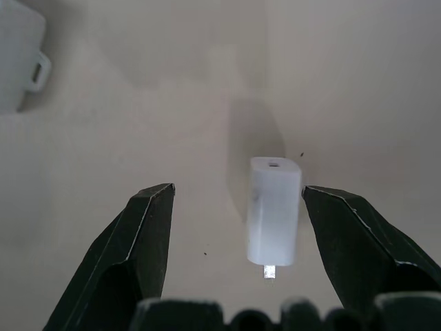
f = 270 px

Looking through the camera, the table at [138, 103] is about 14.9 centimeters away.
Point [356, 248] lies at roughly 7.1 centimeters from the camera.
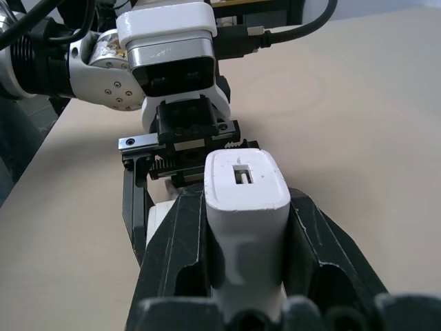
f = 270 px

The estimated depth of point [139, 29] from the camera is 12.0 centimeters.
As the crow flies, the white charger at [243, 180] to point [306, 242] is 2.4 centimeters.
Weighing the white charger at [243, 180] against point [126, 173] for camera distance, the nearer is the white charger at [243, 180].
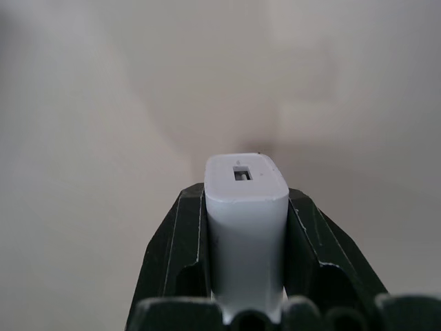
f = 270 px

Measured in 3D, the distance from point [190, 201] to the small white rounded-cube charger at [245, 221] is 1.8 centimeters.
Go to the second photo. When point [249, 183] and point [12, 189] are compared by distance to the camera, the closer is point [249, 183].
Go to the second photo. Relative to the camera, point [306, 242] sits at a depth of 6.3 centimeters.
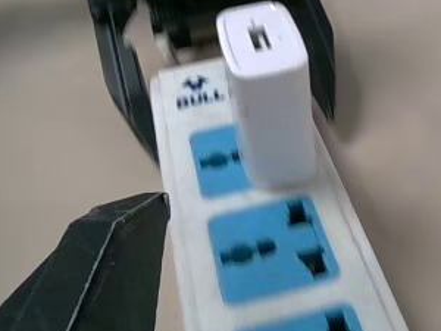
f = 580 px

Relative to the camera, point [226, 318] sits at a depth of 14.8 centimeters.
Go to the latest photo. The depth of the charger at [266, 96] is 15.8 centimeters.
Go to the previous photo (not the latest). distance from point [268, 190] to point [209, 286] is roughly 2.9 centimeters
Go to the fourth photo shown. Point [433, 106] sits 23.7 centimeters from the camera.
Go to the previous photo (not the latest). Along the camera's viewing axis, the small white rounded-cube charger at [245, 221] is 6.9 centimeters out.
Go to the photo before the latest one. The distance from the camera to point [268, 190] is 7.2 centimeters.
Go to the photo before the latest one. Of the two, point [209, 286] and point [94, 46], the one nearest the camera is point [209, 286].
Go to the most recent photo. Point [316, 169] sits 17.9 centimeters from the camera.
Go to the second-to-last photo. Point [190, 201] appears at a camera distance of 7.8 centimeters.
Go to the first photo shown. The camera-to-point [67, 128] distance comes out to 15.5 centimeters.
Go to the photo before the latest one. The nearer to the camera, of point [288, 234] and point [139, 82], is point [288, 234].
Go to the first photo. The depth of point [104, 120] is 15.2 centimeters.
